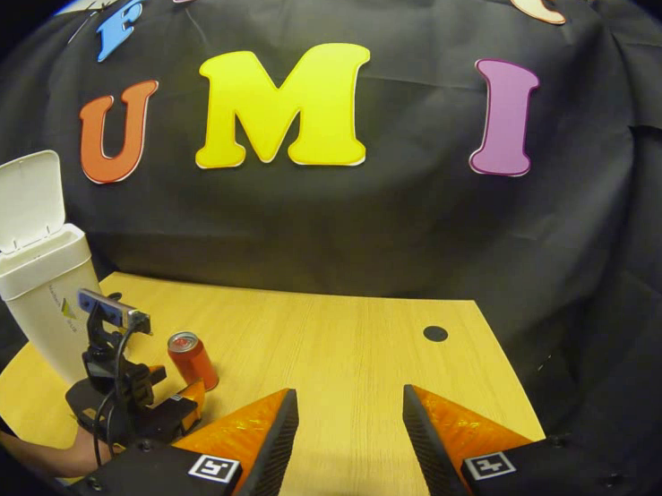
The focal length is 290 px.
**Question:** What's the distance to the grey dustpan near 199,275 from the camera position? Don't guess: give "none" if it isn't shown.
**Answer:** none

**Question:** What is the direct line distance between the surface at 339,81 and the surface at 485,289?
**Answer:** approx 64.4 cm

